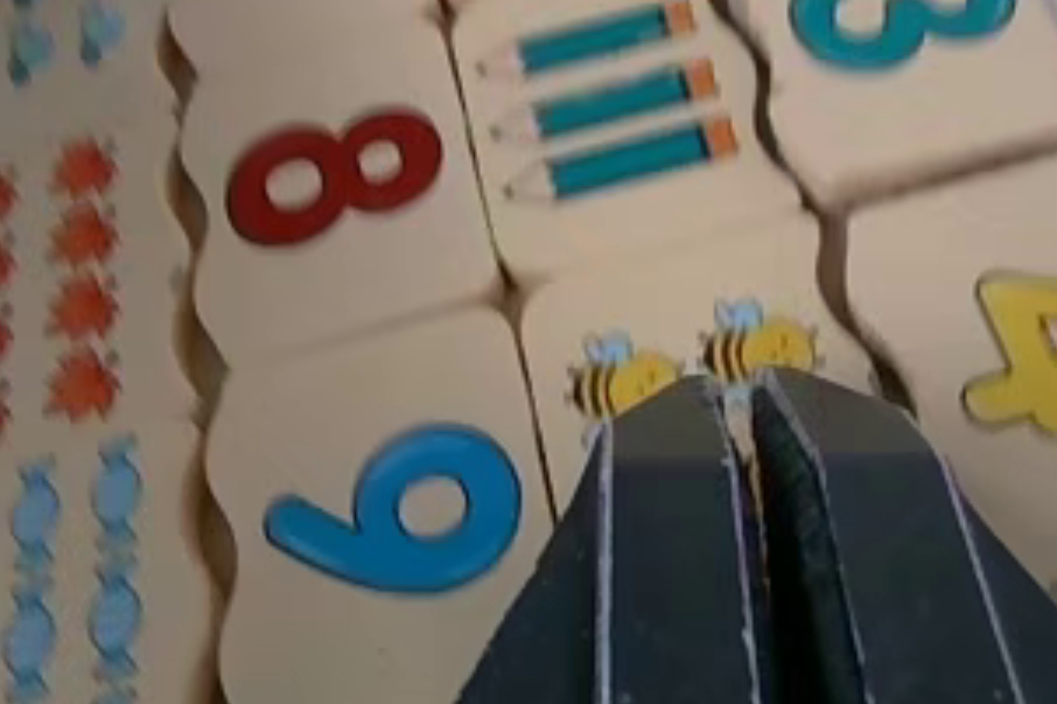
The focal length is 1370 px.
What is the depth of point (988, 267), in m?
0.115
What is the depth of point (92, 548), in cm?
11.6
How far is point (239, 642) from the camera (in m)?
0.109
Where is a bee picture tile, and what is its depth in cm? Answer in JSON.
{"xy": [372, 464], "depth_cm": 11.5}
